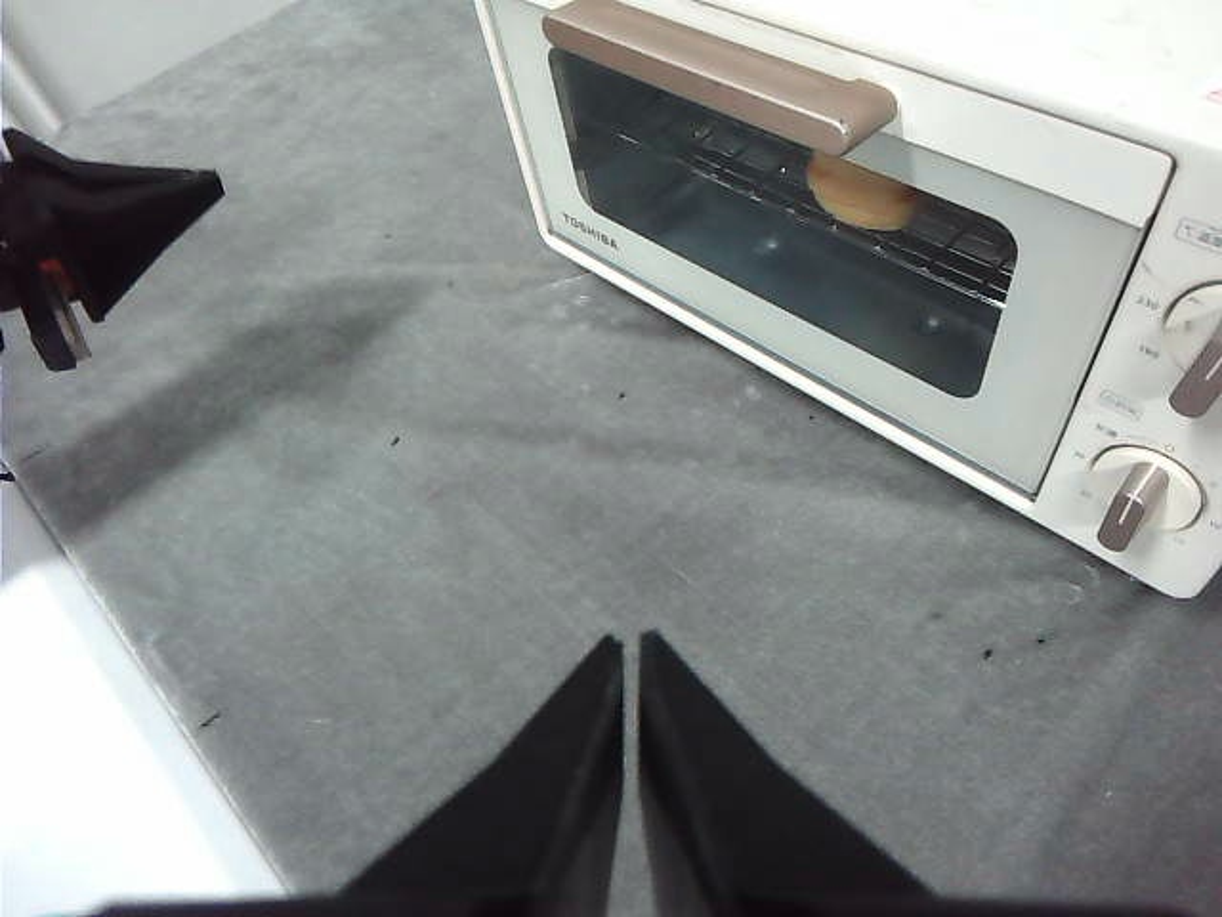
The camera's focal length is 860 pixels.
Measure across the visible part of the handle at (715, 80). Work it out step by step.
Actual size ≈ 2.3 cm
Endpoints: (708, 105), (727, 43)
Size in pixels = sqrt((727 - 708)^2 + (105 - 43)^2) = 65 px
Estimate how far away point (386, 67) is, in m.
0.685
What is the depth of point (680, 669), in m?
0.109
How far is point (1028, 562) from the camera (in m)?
0.372
